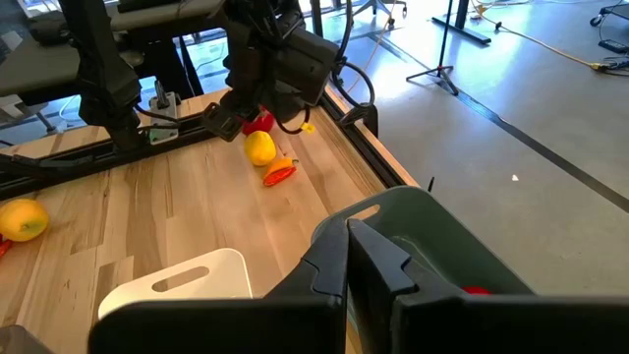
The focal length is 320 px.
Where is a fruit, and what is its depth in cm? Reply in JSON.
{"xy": [25, 219], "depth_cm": 44.0}
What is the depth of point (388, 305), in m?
0.063
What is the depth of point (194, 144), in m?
0.603
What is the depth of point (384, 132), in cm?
204.9
